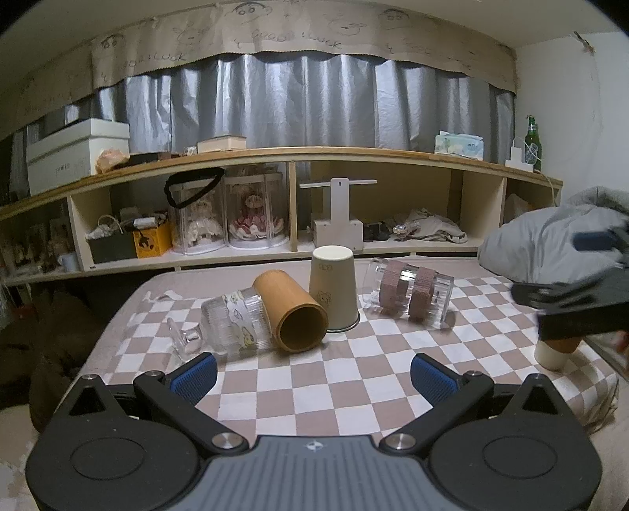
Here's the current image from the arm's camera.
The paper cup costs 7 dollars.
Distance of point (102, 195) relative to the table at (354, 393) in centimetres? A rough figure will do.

Straight line: 105 cm.

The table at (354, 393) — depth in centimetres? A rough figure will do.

Close to 31 cm.

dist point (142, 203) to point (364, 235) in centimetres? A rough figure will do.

Approximately 80 cm.

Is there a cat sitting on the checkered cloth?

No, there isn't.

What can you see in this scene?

Cups, glass containers, checkered cloth, shelf, boxes, dolls, green bottle, curtain, gripper

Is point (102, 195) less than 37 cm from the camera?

no

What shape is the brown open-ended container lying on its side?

Cylindrical

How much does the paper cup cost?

The paper cup costs 7 dollars.

